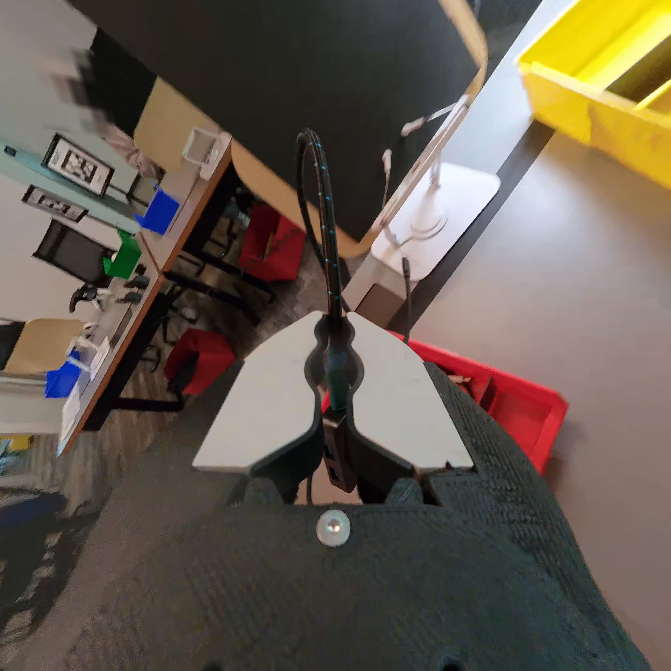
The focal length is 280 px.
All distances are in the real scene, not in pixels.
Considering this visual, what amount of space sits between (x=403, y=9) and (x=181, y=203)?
1447mm

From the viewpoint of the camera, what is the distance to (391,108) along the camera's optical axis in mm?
378

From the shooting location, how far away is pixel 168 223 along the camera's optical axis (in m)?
1.49

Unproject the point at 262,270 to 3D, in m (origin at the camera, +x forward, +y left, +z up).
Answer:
(1.813, 0.469, 0.420)

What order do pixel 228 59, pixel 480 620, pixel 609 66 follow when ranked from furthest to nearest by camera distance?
1. pixel 609 66
2. pixel 228 59
3. pixel 480 620

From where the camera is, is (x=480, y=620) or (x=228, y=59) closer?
(x=480, y=620)

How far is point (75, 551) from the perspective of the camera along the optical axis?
2.71 m

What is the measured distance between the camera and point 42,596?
2581 mm

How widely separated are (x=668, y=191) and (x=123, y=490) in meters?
0.60

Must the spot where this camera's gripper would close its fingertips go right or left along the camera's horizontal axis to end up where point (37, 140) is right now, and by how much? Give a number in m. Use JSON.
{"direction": "left", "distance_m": 4.556}

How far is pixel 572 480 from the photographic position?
0.35 m

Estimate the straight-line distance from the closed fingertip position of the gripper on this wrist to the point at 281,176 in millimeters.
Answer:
315

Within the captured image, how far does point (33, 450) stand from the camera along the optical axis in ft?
15.73

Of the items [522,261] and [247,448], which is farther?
[522,261]

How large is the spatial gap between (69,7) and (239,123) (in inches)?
241.96

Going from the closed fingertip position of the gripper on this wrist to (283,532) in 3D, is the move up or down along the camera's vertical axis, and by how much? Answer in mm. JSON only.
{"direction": "down", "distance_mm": 43}

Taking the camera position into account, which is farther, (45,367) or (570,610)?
(45,367)

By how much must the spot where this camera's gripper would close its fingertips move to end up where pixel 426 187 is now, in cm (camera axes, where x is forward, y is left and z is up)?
(44.1, -18.9, 29.9)

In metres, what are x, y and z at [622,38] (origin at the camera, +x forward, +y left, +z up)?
(0.438, -0.446, 0.462)

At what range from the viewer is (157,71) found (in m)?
0.30

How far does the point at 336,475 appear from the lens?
14.2cm

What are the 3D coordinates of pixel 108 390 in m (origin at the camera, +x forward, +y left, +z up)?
(1.636, 1.319, -0.318)

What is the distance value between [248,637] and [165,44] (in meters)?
0.47

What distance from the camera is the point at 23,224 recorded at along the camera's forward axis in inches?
123.41

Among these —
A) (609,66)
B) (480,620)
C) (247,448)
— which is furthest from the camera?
(609,66)

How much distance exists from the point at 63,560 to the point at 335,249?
4185 millimetres

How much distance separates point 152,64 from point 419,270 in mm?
466
